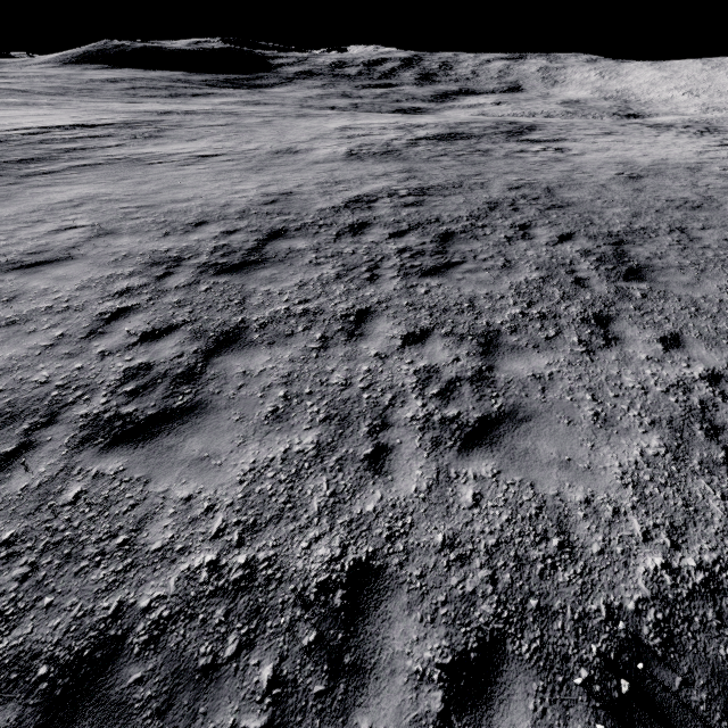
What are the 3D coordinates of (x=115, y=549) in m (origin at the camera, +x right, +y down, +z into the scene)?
(-2.30, 1.72, 3.37)

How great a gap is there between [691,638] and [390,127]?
91.4 feet

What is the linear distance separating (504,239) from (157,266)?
7801 mm

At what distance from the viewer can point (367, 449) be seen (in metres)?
4.22

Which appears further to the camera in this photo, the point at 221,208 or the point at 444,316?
the point at 221,208

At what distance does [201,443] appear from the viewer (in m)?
4.26

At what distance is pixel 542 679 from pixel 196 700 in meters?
2.58

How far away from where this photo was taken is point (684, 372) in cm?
530

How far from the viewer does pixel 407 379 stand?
510 cm

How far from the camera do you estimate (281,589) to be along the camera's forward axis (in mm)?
3148

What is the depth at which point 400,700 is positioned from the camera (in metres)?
2.68

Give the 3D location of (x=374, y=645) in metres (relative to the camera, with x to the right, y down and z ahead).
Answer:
(0.09, 2.24, 2.89)

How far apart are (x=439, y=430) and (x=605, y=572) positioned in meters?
2.02

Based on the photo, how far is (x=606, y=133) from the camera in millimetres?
24016

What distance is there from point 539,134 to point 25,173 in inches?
1028

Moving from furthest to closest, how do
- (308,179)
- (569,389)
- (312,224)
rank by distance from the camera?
(308,179) > (312,224) > (569,389)

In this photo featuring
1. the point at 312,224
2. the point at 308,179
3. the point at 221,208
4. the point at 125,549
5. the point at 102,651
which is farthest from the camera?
the point at 308,179

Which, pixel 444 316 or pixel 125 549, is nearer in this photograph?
pixel 125 549

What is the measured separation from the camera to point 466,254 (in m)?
8.12

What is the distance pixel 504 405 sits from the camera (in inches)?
187

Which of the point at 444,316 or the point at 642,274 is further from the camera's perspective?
the point at 642,274

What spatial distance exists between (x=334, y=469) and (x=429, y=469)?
1.05 m

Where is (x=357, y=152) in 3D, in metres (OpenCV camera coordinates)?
(-0.29, -9.76, 16.84)
